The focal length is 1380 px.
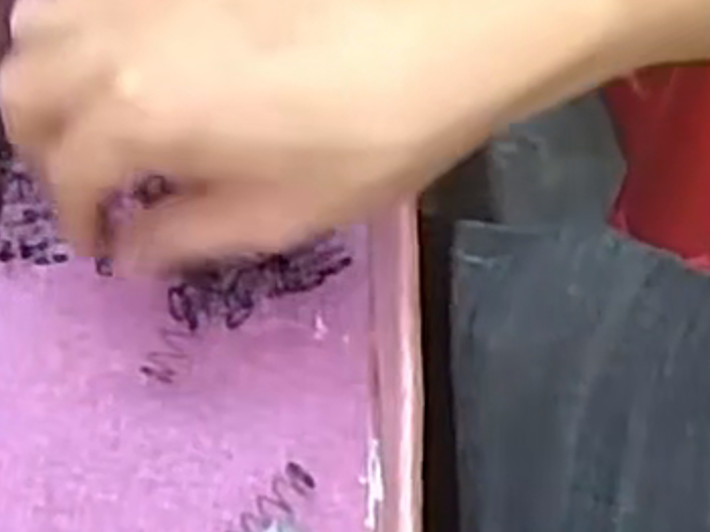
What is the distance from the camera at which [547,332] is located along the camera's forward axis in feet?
1.852

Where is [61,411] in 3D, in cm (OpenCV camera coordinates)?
(-9.6, 4.8, 46.0)

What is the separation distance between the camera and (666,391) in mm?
530

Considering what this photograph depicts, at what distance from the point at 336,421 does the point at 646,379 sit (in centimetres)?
14.1

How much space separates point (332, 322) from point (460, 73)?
0.470ft

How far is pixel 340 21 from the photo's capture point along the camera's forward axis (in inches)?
14.11

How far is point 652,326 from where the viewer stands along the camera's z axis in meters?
0.548

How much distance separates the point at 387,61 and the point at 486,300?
23.7 cm

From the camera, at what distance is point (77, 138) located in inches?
14.62

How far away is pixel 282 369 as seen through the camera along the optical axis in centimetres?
47.0

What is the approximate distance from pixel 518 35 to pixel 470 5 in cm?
1.5

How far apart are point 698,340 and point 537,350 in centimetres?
6.5

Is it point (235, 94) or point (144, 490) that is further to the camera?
point (144, 490)

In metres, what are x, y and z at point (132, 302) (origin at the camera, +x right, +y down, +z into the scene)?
(-0.075, 0.012, 0.470)

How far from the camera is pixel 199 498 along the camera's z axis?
0.450 metres

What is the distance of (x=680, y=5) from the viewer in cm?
37.2

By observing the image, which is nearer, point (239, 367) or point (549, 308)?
point (239, 367)

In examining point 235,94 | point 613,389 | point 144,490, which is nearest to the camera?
point 235,94

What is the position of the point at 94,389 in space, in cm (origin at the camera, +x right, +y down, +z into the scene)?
(-8.6, 4.1, 46.1)

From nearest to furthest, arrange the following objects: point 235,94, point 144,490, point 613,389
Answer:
point 235,94 < point 144,490 < point 613,389

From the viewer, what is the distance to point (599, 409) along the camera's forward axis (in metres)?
0.533

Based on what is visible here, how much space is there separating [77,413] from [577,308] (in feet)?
0.701

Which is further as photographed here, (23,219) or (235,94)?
(23,219)
